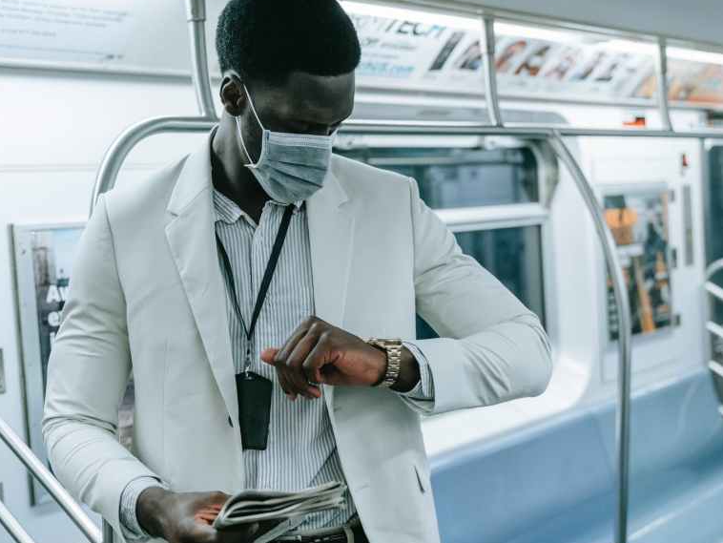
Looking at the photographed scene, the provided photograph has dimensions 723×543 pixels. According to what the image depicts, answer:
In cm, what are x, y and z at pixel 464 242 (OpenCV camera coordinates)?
(58, -16, 441)

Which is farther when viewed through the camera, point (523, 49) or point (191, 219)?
point (523, 49)

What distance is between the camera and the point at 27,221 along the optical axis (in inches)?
109

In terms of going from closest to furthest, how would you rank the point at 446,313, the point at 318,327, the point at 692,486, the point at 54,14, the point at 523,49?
the point at 318,327, the point at 446,313, the point at 54,14, the point at 523,49, the point at 692,486

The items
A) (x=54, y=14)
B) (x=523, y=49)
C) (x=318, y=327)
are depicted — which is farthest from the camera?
(x=523, y=49)

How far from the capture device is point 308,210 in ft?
4.50

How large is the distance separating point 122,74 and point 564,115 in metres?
2.75

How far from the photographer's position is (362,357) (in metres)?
1.20

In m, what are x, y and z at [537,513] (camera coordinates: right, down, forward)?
(0.93, 1.28, 4.16)

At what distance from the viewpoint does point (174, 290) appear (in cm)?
130

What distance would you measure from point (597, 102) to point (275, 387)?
4121 millimetres

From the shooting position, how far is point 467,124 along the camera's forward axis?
97.2 inches

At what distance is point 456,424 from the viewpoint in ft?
14.6

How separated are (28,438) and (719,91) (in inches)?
200

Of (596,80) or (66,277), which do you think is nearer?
(66,277)

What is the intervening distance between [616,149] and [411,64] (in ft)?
6.32

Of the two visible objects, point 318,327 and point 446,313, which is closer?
point 318,327

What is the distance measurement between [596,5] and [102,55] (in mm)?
1702

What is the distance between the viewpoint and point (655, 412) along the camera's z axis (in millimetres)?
4979

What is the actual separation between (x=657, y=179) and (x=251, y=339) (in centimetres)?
477

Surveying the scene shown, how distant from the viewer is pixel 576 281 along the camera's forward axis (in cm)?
501

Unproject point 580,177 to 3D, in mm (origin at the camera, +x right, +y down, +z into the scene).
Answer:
(793, -339, 2850)

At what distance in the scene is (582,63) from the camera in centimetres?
461
